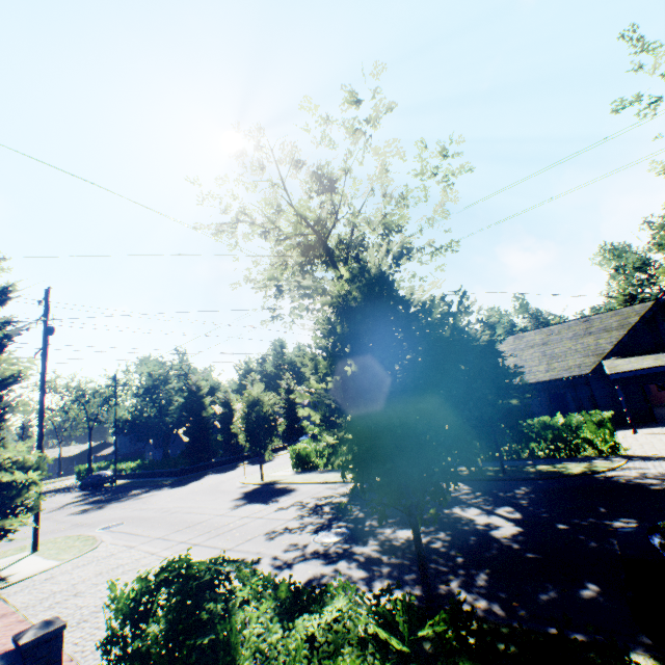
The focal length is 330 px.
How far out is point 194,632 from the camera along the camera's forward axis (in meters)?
3.43

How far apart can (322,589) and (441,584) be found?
441cm

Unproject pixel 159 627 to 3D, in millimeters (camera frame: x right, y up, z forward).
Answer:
(-1883, -3206, 3619)

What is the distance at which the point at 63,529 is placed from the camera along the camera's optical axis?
57.5 feet

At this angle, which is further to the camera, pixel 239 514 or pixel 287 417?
pixel 287 417

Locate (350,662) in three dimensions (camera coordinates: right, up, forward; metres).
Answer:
(0.13, -2.33, 2.35)

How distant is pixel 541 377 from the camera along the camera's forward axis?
2392 centimetres

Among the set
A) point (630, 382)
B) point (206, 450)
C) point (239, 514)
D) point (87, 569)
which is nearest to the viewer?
point (87, 569)

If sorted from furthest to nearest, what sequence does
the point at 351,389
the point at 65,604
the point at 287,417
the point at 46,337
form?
the point at 287,417 > the point at 46,337 > the point at 65,604 > the point at 351,389

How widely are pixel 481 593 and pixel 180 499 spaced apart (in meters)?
20.0

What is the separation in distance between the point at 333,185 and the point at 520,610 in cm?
2013

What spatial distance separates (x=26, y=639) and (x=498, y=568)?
7608mm

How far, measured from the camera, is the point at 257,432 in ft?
71.4

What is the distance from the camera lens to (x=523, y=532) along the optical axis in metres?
8.12

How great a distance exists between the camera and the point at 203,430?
37.2 meters

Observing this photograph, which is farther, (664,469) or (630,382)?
(630,382)

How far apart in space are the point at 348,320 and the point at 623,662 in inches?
189

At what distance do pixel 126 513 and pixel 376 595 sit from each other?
70.2ft

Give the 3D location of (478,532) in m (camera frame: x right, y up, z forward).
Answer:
(3.75, -5.14, 8.54)

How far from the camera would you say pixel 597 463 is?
12648 millimetres

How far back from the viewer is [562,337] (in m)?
26.2

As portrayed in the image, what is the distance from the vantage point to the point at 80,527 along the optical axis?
1736 cm

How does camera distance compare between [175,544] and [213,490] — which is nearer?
[175,544]
